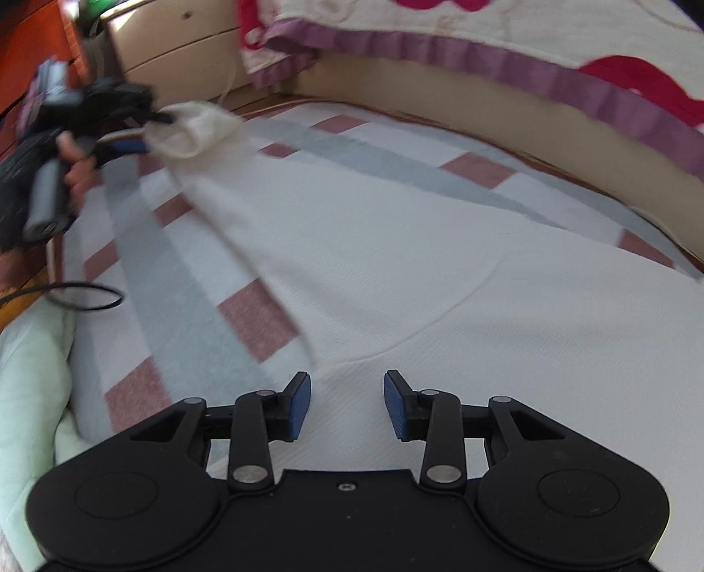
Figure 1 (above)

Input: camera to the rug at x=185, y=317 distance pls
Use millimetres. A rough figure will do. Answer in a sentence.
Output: The rug at x=185, y=317 lies at roughly 237 mm from the camera.
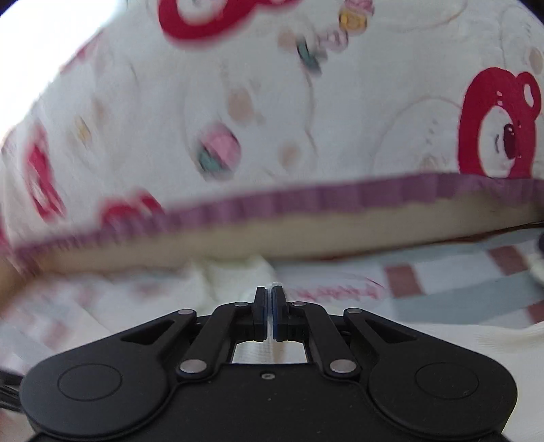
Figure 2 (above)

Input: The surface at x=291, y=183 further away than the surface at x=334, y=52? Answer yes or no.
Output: yes
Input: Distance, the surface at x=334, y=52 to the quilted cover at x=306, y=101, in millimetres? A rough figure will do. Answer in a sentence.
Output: The 3D distance between the surface at x=334, y=52 and the quilted cover at x=306, y=101 comes to 81 mm.
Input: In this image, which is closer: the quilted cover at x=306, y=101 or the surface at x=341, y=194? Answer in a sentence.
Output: Weighing the quilted cover at x=306, y=101 against the surface at x=341, y=194 for camera distance, the nearer is the quilted cover at x=306, y=101.
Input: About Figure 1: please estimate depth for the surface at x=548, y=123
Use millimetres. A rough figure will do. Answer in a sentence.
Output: Relative to the camera, the surface at x=548, y=123 sits at a depth of 286 mm.
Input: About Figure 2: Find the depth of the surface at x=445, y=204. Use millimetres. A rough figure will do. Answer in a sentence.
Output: The depth of the surface at x=445, y=204 is 321 mm.
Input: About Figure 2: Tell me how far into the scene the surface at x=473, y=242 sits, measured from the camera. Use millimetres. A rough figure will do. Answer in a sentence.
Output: The picture puts the surface at x=473, y=242 at a depth of 320 mm.
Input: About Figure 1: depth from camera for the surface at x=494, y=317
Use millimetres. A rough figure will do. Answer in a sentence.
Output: From the lens, the surface at x=494, y=317 is about 200 mm away.
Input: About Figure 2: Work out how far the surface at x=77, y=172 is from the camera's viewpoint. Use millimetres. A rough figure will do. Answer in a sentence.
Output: The surface at x=77, y=172 sits 395 mm from the camera.
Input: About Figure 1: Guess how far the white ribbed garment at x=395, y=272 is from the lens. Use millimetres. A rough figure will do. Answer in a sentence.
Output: The camera sees the white ribbed garment at x=395, y=272 at a depth of 233 mm.
